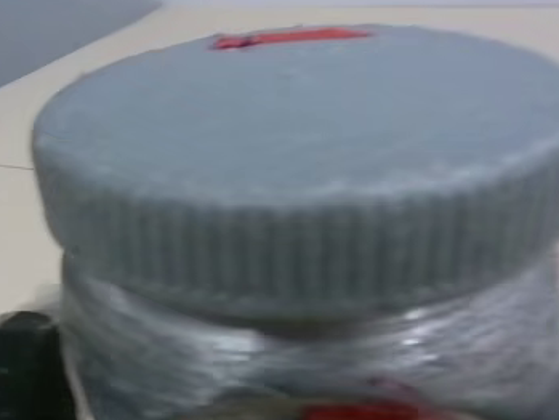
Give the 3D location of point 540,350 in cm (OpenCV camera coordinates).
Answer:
(2.6, 1.4, 6.6)

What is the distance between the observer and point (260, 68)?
7.0 cm

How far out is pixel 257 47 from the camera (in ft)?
0.249

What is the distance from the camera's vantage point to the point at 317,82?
66mm

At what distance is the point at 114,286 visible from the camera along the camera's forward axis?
5.9cm

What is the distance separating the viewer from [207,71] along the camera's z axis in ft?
0.228

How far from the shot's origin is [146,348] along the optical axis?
5.9cm

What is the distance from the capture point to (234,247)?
5.5cm

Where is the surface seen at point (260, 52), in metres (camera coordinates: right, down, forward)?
(-0.002, -0.018, 0.074)

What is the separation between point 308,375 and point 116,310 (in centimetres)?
1.9

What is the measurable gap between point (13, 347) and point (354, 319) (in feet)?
0.130

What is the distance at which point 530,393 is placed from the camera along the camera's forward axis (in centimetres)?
6.6

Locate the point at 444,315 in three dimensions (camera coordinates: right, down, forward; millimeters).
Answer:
(15, 10, 60)

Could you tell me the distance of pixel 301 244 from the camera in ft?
0.183
